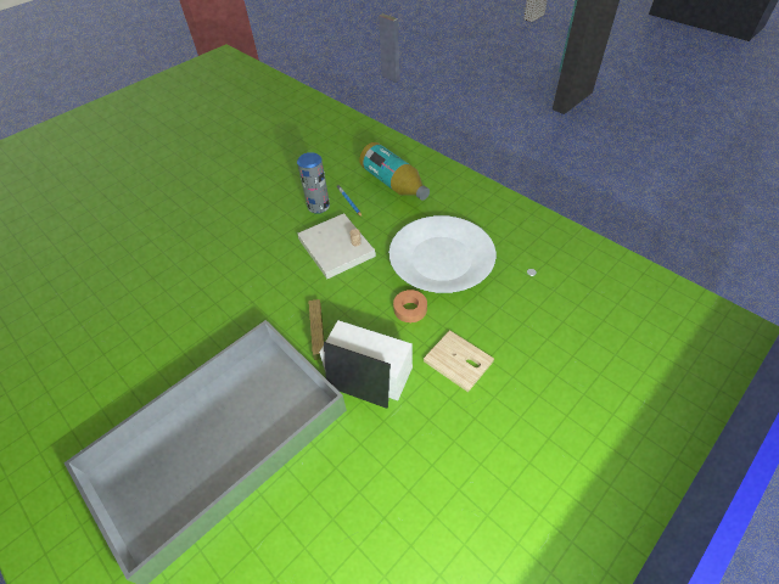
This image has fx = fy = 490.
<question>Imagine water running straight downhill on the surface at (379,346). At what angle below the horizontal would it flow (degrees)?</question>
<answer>0</answer>
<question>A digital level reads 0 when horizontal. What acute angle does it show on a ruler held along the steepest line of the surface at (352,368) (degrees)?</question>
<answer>78</answer>
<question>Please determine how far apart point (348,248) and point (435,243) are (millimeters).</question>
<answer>184</answer>
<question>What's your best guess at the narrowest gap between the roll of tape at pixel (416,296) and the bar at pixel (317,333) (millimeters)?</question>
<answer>138</answer>
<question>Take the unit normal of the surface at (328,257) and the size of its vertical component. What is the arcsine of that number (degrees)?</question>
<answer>90</answer>
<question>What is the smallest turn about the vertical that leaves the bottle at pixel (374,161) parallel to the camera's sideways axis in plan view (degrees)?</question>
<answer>51</answer>
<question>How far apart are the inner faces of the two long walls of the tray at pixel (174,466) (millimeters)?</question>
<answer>201</answer>
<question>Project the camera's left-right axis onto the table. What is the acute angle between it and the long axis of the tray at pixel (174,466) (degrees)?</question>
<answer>44</answer>
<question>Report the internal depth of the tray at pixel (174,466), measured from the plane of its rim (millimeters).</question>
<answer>48</answer>
